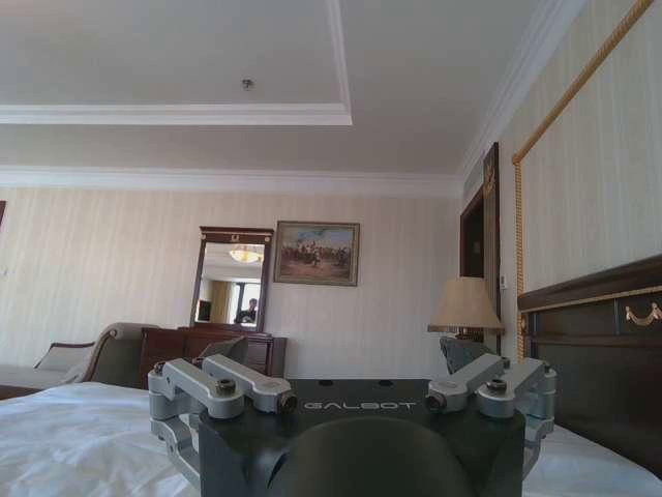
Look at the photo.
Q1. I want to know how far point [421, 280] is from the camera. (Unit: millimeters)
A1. 3665

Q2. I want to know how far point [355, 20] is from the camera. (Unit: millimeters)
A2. 2035

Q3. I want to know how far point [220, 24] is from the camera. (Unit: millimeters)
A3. 2256

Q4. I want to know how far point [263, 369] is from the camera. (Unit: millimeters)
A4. 3213

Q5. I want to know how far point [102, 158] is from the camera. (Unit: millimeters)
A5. 3988

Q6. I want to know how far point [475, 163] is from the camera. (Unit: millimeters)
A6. 3256

